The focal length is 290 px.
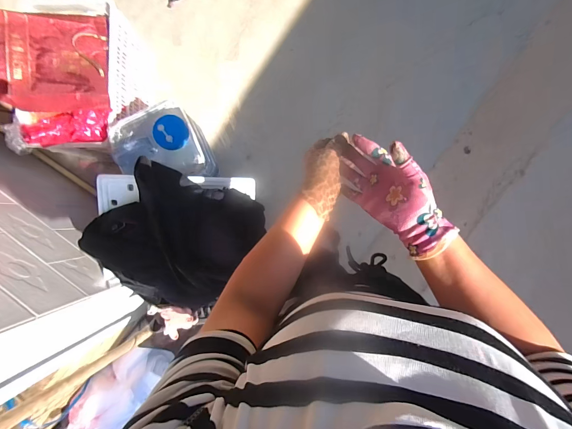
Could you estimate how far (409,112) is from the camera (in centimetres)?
140.7

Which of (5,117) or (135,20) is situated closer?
(5,117)

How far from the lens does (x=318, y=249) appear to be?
0.469m

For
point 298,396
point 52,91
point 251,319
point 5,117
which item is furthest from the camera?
point 5,117

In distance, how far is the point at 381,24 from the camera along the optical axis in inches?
52.56

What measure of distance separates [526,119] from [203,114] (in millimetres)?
1373

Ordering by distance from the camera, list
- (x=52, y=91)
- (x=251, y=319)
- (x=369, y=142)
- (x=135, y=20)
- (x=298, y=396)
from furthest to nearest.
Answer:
(x=135, y=20) → (x=52, y=91) → (x=369, y=142) → (x=251, y=319) → (x=298, y=396)

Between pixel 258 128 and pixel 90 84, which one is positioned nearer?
pixel 90 84

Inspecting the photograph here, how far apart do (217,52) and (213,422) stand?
1390mm

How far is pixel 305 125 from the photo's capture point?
1.425 metres

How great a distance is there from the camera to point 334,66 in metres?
1.392

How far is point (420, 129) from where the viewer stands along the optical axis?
140.0 centimetres

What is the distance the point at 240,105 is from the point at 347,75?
1.797 feet

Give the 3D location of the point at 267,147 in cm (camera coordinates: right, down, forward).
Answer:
(-8.7, -31.5, 135.4)

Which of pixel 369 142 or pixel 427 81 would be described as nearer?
pixel 369 142

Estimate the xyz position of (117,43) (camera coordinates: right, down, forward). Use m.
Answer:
(-0.616, -0.626, 1.043)

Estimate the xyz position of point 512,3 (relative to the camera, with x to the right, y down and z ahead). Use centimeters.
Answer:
(89.3, -83.3, 115.8)

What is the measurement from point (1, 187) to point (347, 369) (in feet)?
4.062

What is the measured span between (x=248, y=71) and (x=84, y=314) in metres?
1.099

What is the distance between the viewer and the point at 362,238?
1.271 m

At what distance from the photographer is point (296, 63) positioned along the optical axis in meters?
1.329

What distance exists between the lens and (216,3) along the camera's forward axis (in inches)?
49.87

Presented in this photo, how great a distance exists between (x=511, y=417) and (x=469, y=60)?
4.833 feet
